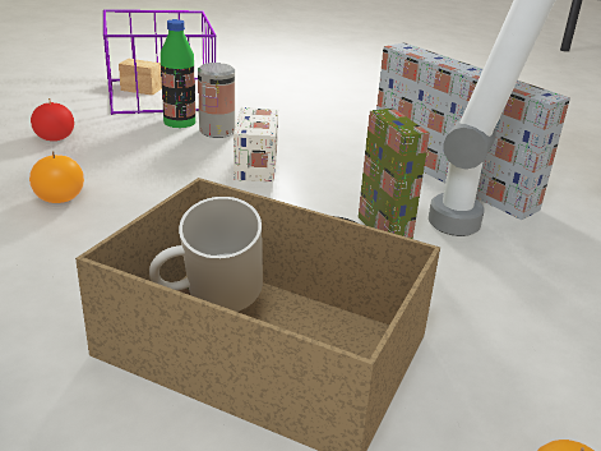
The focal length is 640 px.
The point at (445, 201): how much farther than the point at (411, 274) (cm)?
About 23.0 centimeters
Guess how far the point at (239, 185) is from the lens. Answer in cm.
About 102.1 centimeters
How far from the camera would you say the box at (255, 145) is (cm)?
About 100.4 centimeters
